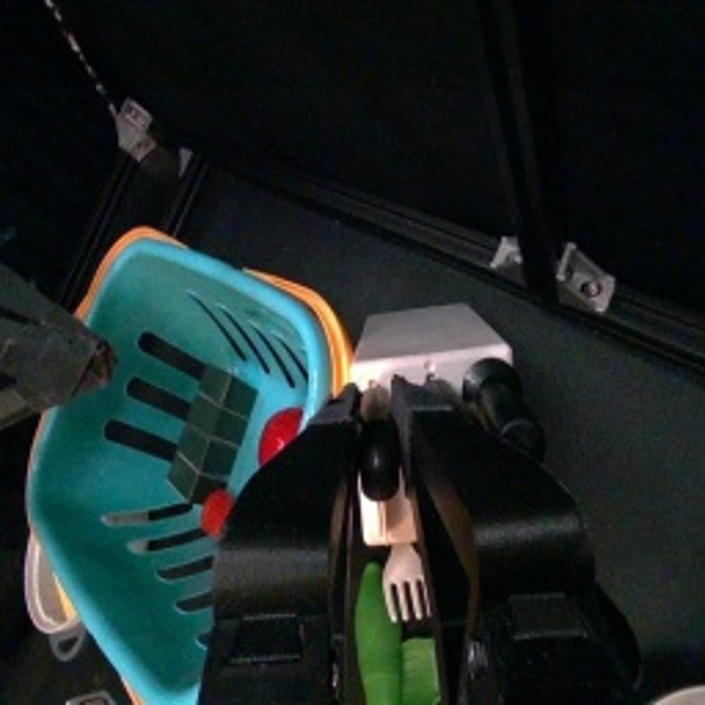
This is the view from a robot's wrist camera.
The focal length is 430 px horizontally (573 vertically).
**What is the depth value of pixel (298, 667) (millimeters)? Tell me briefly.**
Close to 66 mm.

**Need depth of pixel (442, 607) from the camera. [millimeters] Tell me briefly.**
Around 103 mm.

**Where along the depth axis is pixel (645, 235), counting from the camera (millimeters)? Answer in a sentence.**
Its depth is about 227 mm.

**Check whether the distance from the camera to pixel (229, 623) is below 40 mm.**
no

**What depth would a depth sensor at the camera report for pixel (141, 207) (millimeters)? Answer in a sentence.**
It's roughly 620 mm from the lens.

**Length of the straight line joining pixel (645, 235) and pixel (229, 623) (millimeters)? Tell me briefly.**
Just about 249 mm.

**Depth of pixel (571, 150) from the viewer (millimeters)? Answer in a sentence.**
Pixel (571, 150) sits about 209 mm away.

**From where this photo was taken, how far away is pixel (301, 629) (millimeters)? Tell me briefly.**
Depth: 70 mm.

